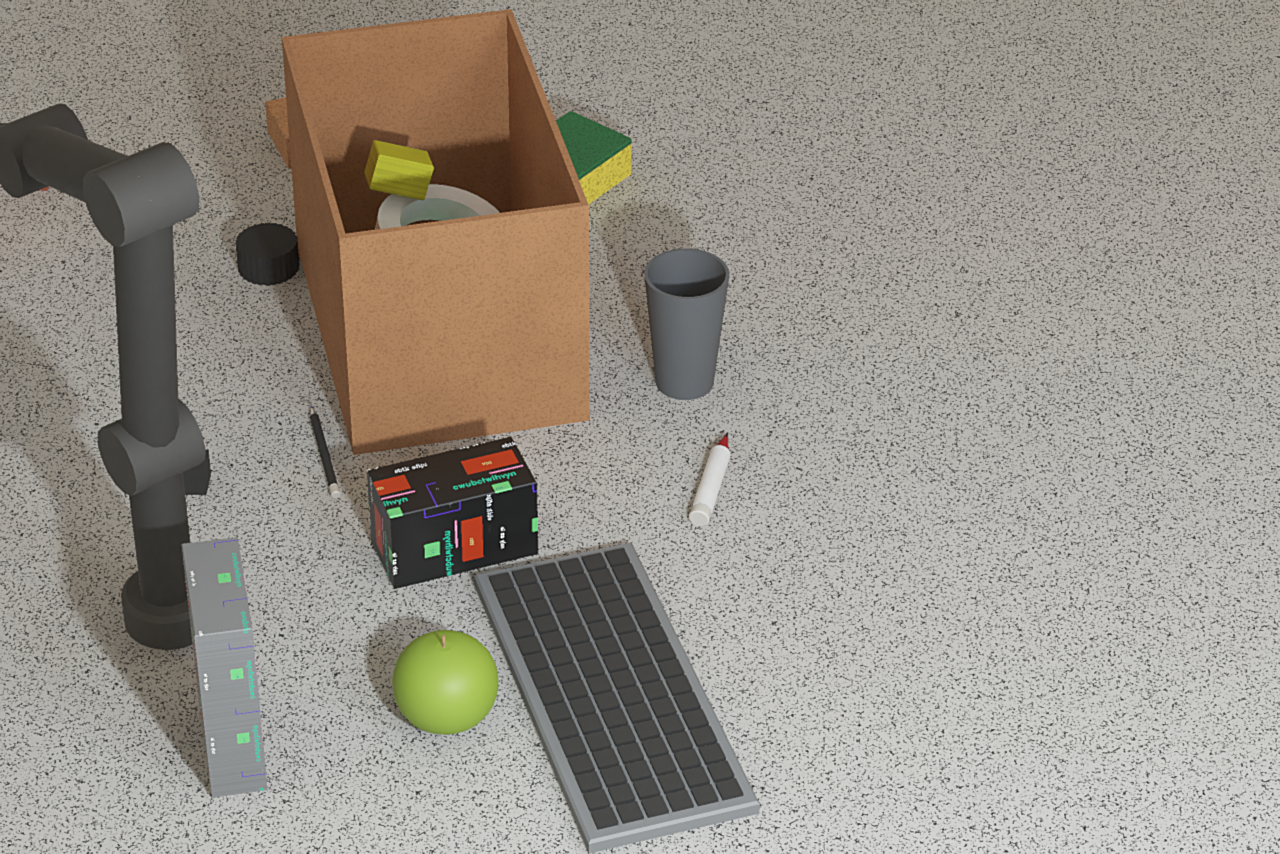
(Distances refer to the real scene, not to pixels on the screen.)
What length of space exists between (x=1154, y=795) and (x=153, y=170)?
85.3 centimetres

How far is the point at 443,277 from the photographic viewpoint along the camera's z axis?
255.8 cm

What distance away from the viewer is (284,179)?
295.6 centimetres

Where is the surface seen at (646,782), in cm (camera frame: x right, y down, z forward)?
(0.5, 25.9, 233.8)

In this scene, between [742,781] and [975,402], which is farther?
[975,402]

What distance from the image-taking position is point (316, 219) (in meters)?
2.667

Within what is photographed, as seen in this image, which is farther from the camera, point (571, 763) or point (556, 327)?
point (556, 327)

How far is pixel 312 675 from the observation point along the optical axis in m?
2.447

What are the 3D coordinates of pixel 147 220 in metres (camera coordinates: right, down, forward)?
(-0.335, -0.141, 2.189)

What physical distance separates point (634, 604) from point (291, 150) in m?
0.573

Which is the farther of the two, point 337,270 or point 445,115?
point 445,115

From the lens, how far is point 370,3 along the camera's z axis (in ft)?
10.474

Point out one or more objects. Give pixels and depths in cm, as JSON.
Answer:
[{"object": "marker", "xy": [710, 483], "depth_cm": 260.0}, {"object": "cup", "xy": [685, 319], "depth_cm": 264.4}]

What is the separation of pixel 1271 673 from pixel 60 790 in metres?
0.916

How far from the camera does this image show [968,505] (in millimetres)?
2606

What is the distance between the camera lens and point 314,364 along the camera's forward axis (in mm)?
2743

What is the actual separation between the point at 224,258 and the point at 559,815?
74.8cm

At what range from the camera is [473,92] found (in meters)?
2.811
